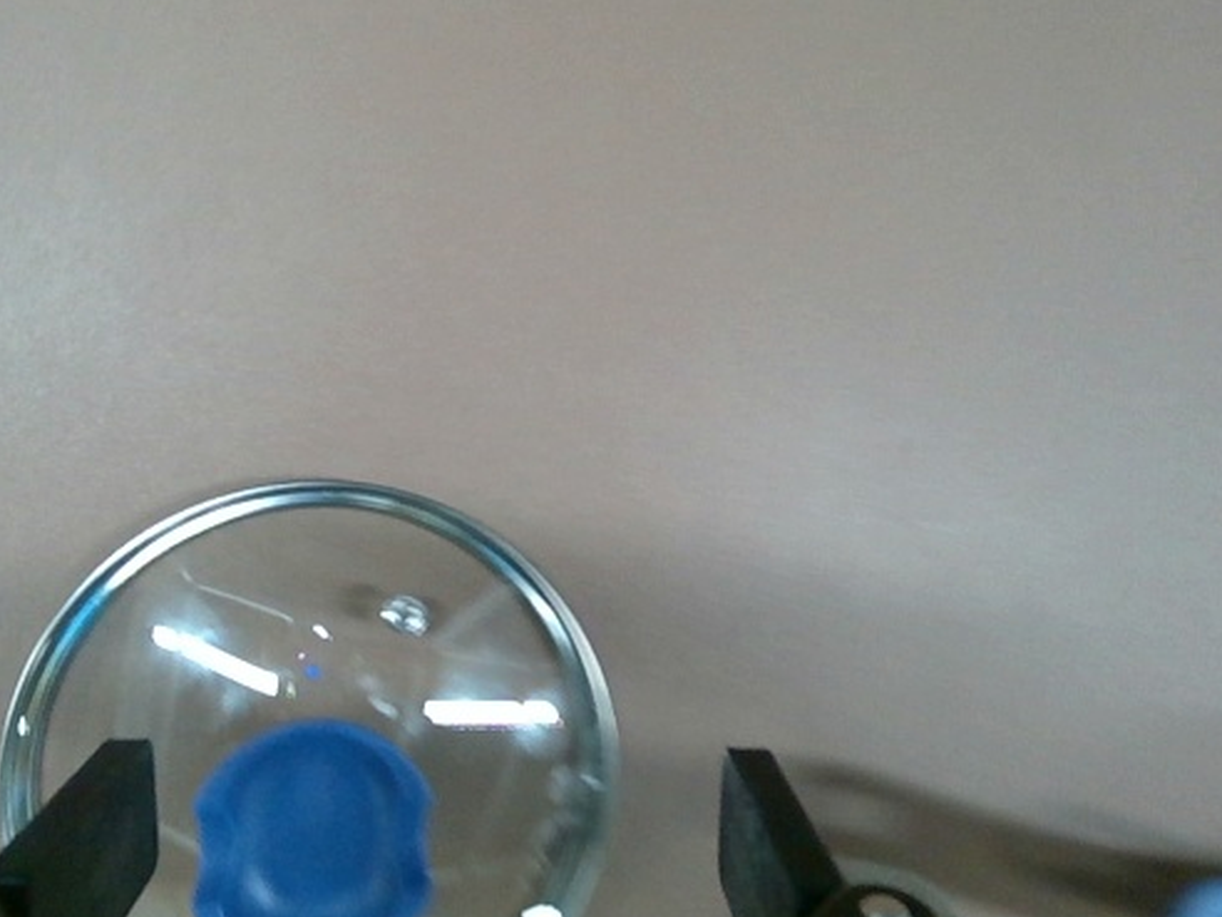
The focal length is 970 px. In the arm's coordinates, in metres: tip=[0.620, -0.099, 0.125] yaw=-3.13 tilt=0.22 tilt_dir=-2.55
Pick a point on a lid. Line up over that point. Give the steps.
Lid: pixel (309, 751)
Where the gripper would land: (388, 664)
Error right in the image ≈ -0.023 m
Error up in the image ≈ -0.009 m
Image right, in the arm's axes = (cos(yaw), sin(yaw)) = (cos(-3.13), sin(-3.13)) = (-1.000, -0.012)
Image up, in the arm's axes = (-sin(yaw), cos(yaw)) = (0.012, -1.000)
Move = error right × image right + error up × image up = -0.023 × (-1.000, -0.012) + (-0.009) × (0.012, -1.000) = (0.023, 0.009) m
Target = tip + move = (0.620, -0.099) + (0.023, 0.009) = (0.643, -0.090) m
Distance to move = √(0.023² + 0.009²) = 0.025 m
Lined up to begin with (within 0.02 m)? 0.025 ≥ 0.02, so no
